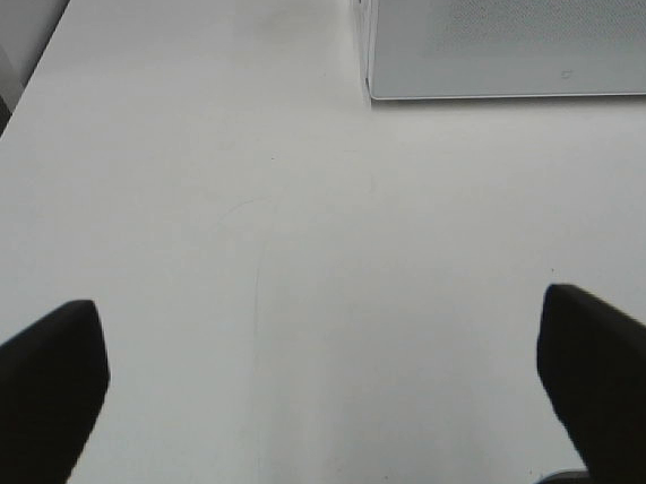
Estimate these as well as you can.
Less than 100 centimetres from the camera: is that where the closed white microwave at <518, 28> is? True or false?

true

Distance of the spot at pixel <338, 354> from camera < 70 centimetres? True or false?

true

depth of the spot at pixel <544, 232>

Around 44.2 centimetres.

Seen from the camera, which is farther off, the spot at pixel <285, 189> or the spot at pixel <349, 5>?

the spot at pixel <349, 5>

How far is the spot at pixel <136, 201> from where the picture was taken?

Roughly 47.3 centimetres from the viewpoint.

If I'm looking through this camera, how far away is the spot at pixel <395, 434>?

The depth is 35.3 centimetres.

